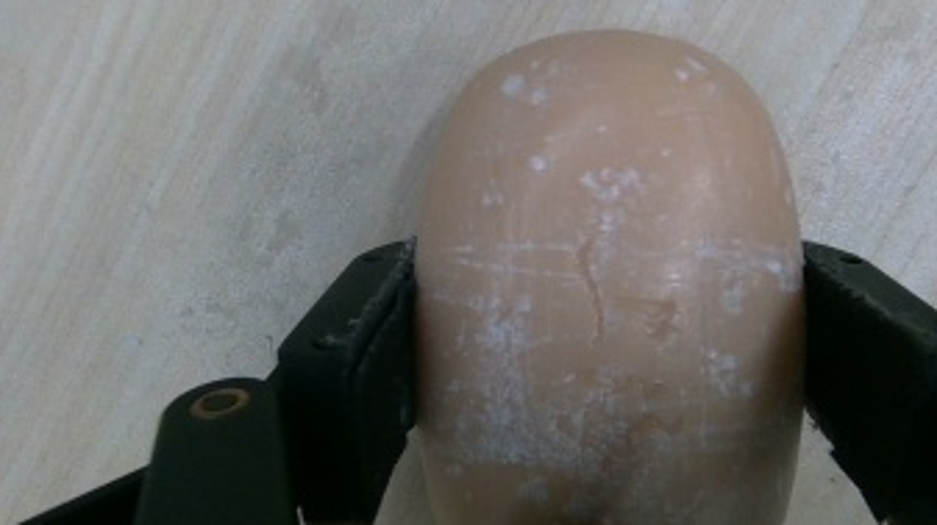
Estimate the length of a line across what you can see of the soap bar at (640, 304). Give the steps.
Actual size ~ 4.9 cm
Edges: (418, 304), (802, 304)
Size in the image = 802 - 418 = 384 px
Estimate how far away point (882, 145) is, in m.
0.107
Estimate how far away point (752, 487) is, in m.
0.073
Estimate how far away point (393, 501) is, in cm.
10.6
